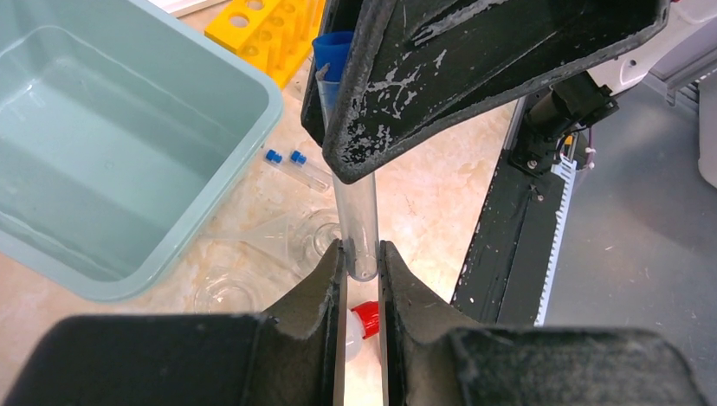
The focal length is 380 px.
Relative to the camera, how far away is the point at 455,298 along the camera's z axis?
46.2cm

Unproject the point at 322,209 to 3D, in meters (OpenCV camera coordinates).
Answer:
(-0.043, 0.008, 0.453)

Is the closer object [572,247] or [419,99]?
[419,99]

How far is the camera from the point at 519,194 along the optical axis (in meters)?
0.54

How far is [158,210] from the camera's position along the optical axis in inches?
15.62

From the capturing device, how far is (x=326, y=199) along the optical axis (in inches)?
18.07

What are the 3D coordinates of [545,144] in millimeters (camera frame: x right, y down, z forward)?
(290, -91, 571)

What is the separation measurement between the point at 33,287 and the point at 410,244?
0.39m

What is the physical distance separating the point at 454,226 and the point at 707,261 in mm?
471

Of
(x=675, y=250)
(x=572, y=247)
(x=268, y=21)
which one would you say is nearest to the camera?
(x=268, y=21)

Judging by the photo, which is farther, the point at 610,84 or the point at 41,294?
the point at 610,84

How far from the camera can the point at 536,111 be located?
56.4 cm

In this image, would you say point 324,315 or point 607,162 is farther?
point 607,162

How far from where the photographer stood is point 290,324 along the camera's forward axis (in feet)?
0.24

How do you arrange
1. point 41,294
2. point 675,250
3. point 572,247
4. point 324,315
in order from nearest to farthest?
1. point 324,315
2. point 41,294
3. point 572,247
4. point 675,250

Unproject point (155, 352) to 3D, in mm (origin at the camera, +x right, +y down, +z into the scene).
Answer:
(-18, 13, 33)

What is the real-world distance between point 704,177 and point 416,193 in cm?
58.7

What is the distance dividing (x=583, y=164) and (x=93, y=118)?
2.245 feet

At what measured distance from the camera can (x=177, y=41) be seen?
0.32 metres

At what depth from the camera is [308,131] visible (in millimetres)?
105

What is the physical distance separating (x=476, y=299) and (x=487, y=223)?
10.7 cm

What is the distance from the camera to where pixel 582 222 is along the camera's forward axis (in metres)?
0.56

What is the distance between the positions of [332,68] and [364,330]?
33.3cm
